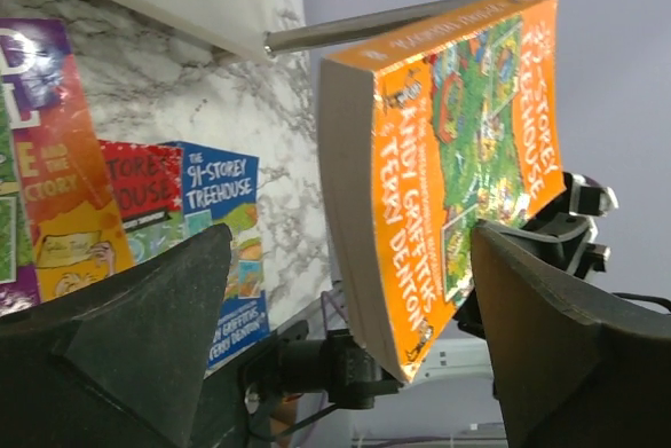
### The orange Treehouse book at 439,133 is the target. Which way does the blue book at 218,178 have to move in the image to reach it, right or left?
right

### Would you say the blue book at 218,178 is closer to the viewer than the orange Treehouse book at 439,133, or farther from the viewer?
farther

